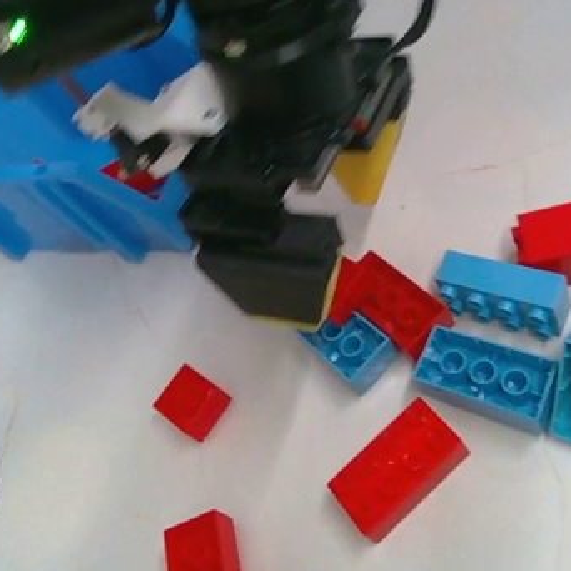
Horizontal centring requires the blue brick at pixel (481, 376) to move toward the left.
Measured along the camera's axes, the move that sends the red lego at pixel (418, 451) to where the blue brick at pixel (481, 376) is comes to 3.4 centimetres to the right, 3.3 centimetres up and 1.2 centimetres forward.
